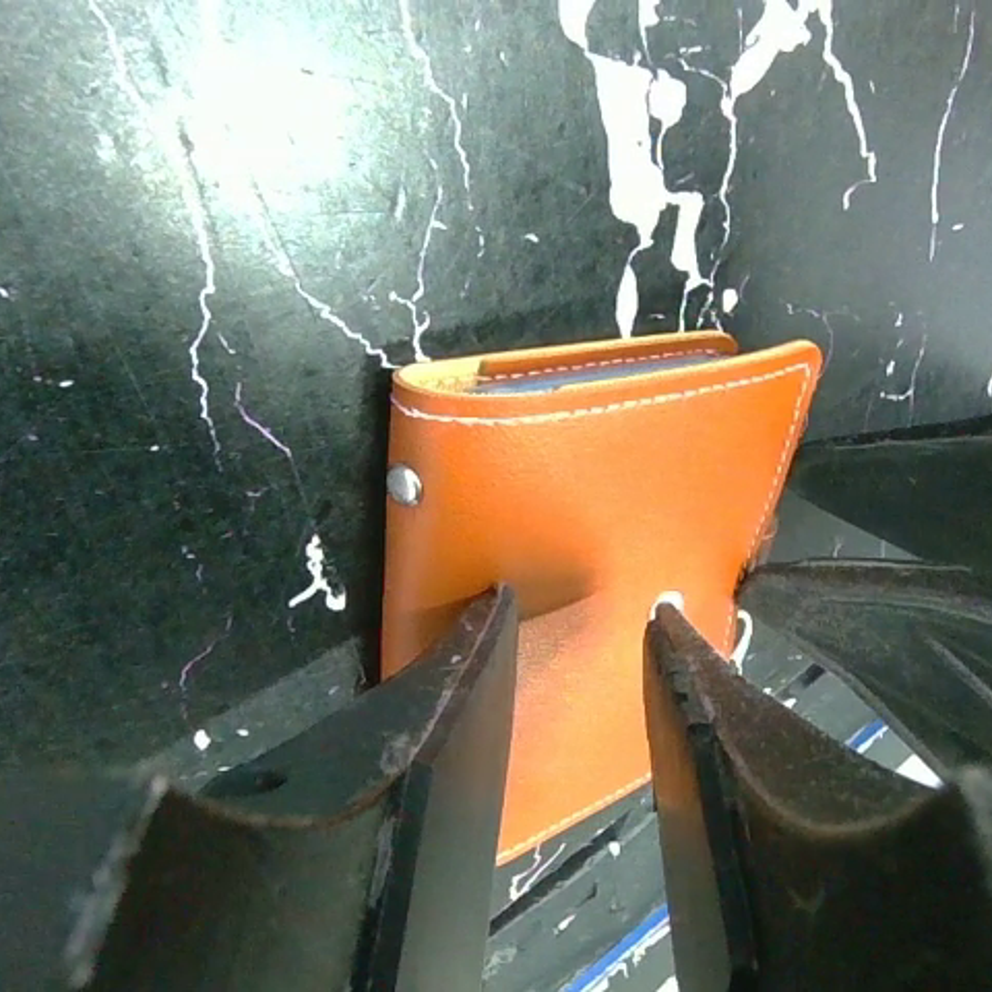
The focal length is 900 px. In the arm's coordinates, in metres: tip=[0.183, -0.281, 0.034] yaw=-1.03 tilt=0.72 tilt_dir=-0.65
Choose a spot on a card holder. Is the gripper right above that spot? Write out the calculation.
Card holder: at (585, 455)
Going straight down, the gripper lands at: (552, 594)
Gap right in the picture ~ 0.007 m
Gap up in the picture ~ 0.026 m
Picture right, in the arm's axes = (cos(yaw), sin(yaw)) = (cos(-1.03), sin(-1.03)) = (0.515, -0.857)
Picture up, in the arm's axes = (-sin(yaw), cos(yaw)) = (0.857, 0.515)
Move = gap right * picture right + gap up * picture up = 0.007 * (0.515, -0.857) + 0.026 * (0.857, 0.515) = (0.026, 0.007) m
Goal = tip + move = (0.183, -0.281) + (0.026, 0.007) = (0.209, -0.274) m
Distance to move = sqrt(0.026**2 + 0.007**2) = 0.027 m
Lined up (within 0.02 m)? 0.027 >= 0.02, so no
